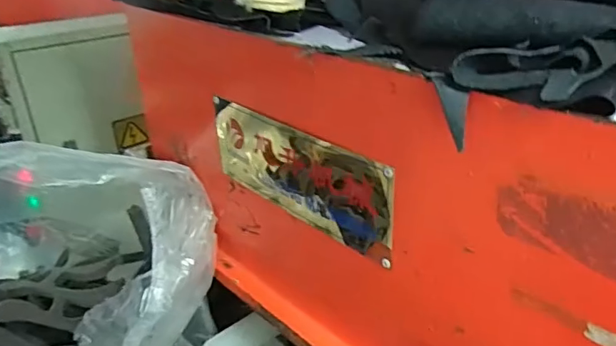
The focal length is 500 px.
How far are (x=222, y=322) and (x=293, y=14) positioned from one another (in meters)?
0.471

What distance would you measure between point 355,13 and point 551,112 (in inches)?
11.79

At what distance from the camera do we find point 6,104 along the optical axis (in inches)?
41.71

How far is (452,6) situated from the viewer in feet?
1.260

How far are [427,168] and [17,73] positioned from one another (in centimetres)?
91.8

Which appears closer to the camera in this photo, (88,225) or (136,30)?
(136,30)

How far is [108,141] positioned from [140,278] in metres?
0.631

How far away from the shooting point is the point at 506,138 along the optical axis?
31.3 cm

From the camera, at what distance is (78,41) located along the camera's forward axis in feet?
3.522

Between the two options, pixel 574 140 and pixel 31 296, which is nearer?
pixel 574 140

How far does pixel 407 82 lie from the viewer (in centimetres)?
36.4

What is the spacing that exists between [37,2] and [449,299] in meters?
1.223

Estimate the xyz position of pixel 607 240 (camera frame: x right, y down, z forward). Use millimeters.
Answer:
(180, 41, 283)

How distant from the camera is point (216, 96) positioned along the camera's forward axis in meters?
0.591

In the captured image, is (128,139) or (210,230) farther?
(128,139)

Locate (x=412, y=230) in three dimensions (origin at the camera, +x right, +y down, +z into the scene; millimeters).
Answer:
(89, 49, 416)

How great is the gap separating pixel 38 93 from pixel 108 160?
0.454 meters

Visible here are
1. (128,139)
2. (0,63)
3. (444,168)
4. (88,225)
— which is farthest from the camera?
(128,139)

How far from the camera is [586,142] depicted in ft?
0.895

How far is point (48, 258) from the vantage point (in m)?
0.845

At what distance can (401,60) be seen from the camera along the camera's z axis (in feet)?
1.357

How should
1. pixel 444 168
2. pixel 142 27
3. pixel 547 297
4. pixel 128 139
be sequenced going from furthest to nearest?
pixel 128 139
pixel 142 27
pixel 444 168
pixel 547 297

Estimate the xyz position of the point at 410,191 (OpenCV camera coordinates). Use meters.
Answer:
(0.085, 0.015, 0.402)
